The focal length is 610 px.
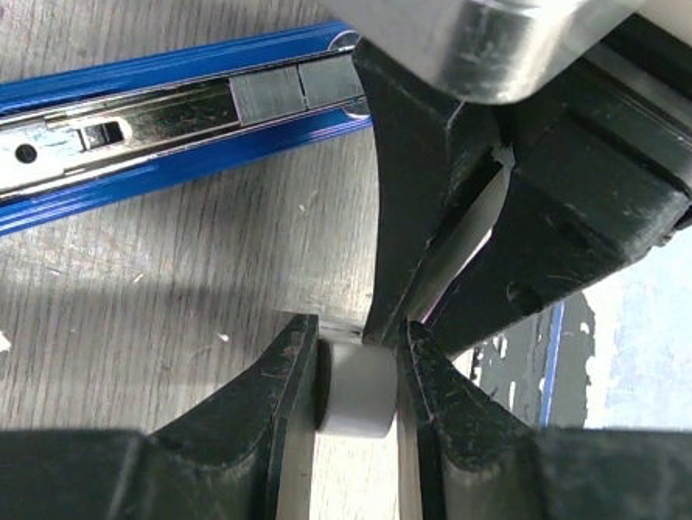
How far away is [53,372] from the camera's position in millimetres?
155

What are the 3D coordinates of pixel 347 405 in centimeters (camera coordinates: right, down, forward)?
(0.0, 3.2, 13.4)

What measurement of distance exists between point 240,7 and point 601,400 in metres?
0.292

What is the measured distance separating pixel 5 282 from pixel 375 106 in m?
0.099

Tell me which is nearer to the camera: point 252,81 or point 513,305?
point 513,305

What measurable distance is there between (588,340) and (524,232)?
10.00 inches

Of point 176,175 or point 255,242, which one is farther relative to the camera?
point 255,242

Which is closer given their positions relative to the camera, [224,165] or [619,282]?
[224,165]

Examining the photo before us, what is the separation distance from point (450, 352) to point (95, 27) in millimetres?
122

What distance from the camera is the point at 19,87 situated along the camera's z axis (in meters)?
0.135

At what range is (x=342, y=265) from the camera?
8.55 inches

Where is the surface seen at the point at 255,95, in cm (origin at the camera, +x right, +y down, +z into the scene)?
(-2.3, -4.2, 15.6)

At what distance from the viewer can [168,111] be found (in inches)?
5.56

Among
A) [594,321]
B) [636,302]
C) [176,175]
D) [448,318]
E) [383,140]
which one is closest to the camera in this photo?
[383,140]

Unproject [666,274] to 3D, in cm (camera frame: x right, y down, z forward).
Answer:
(21.4, 1.0, 40.0)

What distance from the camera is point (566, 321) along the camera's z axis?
317 millimetres

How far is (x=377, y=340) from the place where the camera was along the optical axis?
171 millimetres

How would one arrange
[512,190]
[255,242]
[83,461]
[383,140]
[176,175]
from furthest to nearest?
[255,242] > [176,175] > [383,140] > [512,190] > [83,461]

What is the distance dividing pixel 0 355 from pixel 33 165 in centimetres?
5.2

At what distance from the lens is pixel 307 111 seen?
6.34 inches

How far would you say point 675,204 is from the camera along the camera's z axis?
85 mm

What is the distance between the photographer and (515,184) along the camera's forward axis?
0.313ft

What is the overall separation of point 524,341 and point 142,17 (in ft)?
0.726
